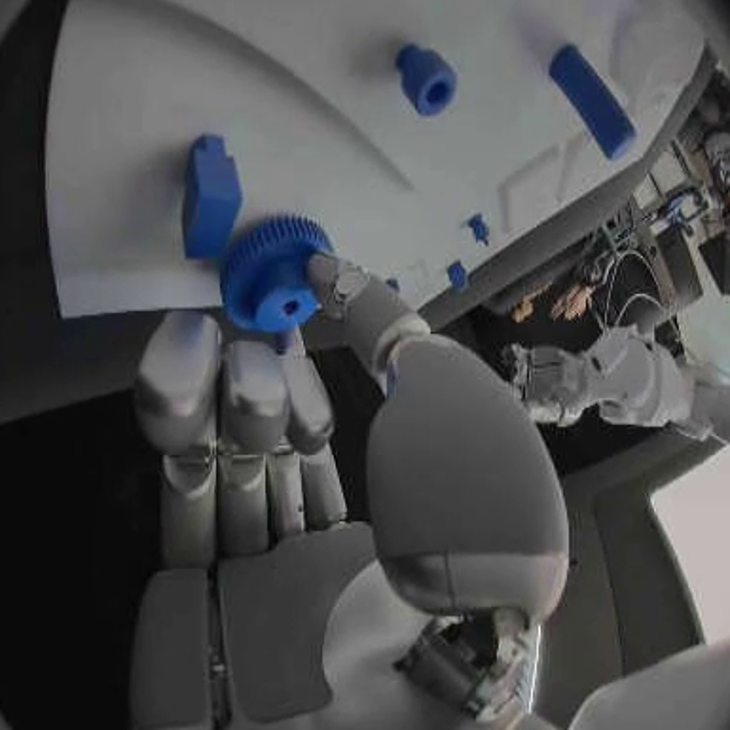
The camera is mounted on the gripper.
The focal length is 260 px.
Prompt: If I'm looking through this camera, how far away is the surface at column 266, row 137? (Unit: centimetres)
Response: 6.9 cm

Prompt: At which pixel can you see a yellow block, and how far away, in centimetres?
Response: I can't find the yellow block in this picture.

